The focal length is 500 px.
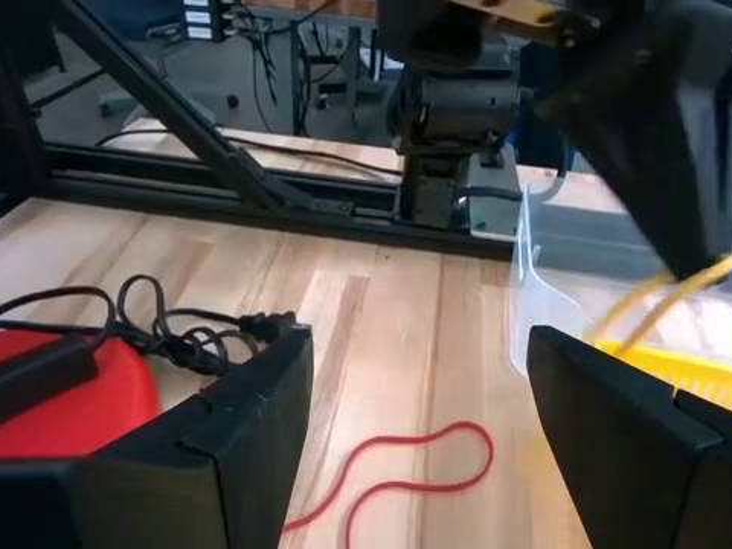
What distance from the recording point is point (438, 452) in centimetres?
27.8

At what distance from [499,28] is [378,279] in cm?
26.5

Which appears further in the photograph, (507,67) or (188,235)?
(188,235)

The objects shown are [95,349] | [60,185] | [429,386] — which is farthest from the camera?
[60,185]

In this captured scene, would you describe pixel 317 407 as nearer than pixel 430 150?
Yes

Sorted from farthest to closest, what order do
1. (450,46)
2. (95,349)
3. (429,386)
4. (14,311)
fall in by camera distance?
(14,311), (429,386), (95,349), (450,46)

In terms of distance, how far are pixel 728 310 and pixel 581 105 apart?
0.319 meters

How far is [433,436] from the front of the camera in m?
0.286

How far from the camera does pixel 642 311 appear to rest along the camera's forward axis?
376mm

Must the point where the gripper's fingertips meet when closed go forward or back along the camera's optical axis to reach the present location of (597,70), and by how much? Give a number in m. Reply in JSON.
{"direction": "forward", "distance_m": 0.035}

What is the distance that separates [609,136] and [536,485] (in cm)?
19.1

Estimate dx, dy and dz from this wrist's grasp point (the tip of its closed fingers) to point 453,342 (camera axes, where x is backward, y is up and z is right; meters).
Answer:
(-0.234, -0.029, 0.047)

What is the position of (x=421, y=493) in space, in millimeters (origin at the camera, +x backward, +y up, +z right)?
(-259, -115, 29)

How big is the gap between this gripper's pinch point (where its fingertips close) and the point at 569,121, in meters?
0.104

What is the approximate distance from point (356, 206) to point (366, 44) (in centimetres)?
246.7

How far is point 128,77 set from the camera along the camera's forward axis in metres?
0.372

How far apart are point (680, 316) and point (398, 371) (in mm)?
230

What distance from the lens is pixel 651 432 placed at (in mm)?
66

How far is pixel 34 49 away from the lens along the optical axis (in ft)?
9.461

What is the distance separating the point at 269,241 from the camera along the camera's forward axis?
423 millimetres

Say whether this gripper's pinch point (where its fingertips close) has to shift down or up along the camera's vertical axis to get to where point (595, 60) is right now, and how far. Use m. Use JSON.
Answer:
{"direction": "up", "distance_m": 0.081}

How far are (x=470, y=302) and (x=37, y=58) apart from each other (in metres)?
3.466

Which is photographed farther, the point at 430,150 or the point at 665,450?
the point at 430,150

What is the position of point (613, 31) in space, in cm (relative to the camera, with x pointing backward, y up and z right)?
(-13.8, 7.0, 7.1)

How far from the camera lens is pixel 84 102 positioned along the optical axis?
273.2cm

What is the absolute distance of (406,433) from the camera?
28.6cm

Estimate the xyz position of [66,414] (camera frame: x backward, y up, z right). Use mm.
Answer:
(-256, -71, -152)
